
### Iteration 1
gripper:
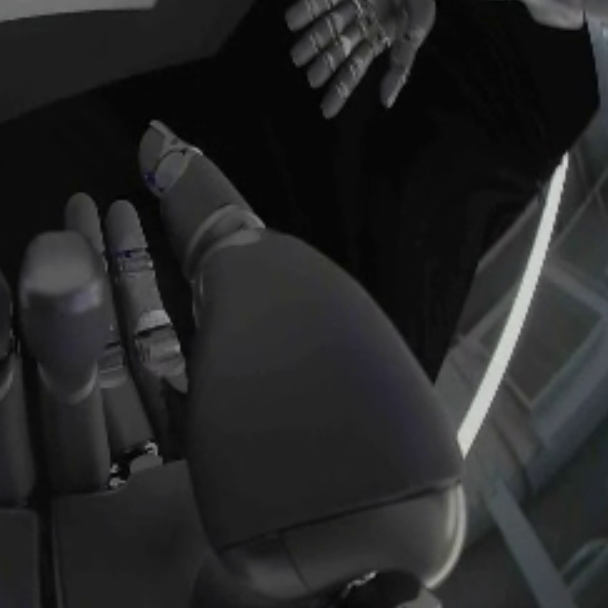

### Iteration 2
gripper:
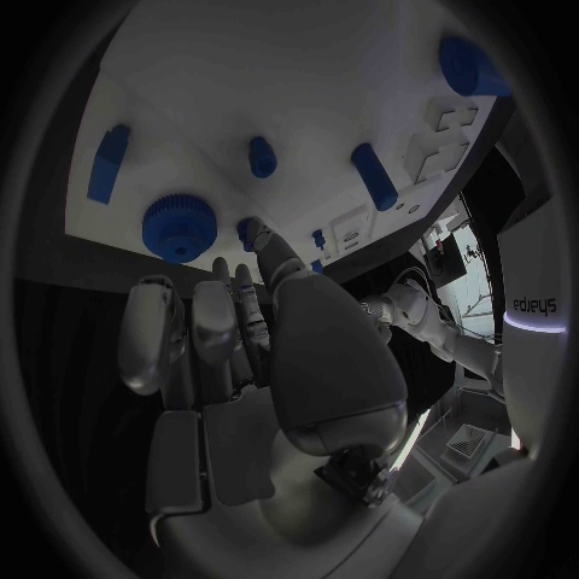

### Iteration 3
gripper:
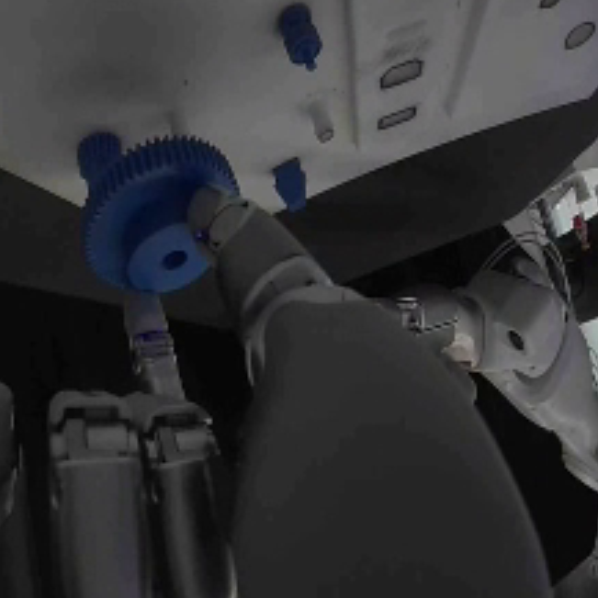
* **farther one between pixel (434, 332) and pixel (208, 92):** Pixel (434, 332)
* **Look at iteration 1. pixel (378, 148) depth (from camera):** 98.5 centimeters
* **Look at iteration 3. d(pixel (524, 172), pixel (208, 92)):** 42.0 centimeters
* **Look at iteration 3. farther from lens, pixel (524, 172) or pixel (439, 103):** Pixel (524, 172)
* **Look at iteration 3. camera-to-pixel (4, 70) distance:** 9.7 centimeters
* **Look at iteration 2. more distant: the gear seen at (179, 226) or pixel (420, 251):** Pixel (420, 251)
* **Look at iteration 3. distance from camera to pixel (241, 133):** 19.8 centimeters
